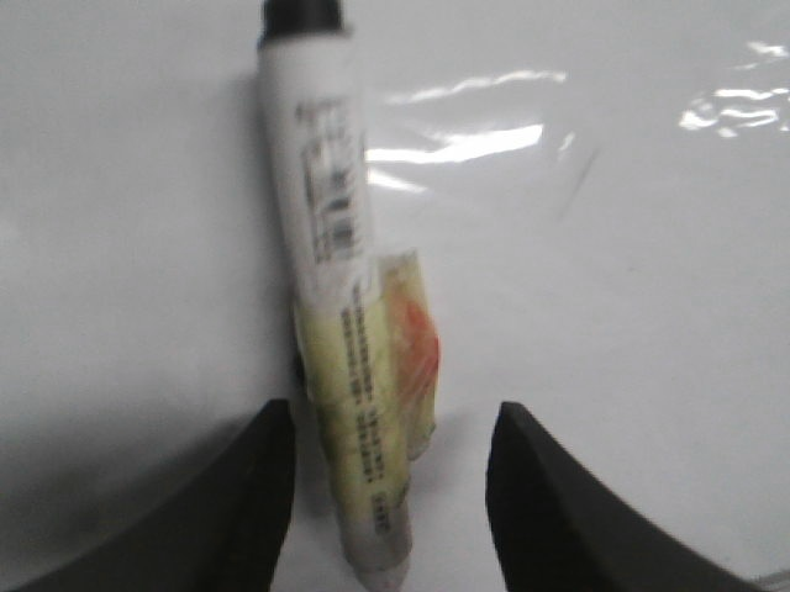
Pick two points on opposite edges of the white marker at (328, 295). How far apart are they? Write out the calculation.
True size ~ 1.4 cm
Edge pixels: (296, 300), (380, 289)
Apparent size = sqrt((380 - 296)**2 + (300 - 289)**2) = 85 px
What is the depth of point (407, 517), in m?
0.125
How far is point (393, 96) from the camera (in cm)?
12.0
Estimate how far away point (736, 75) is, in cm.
12.7
